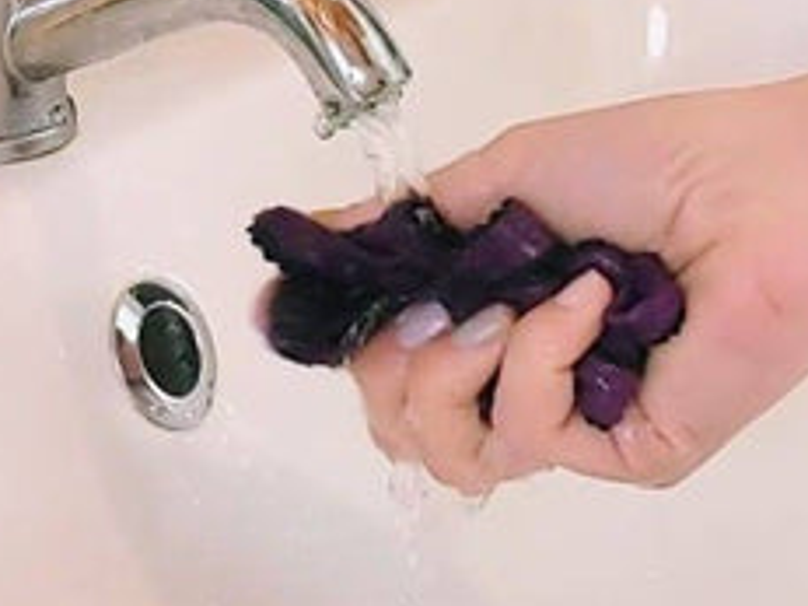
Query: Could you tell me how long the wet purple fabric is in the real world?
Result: 0.11 metres
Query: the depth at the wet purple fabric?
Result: 1.25 metres
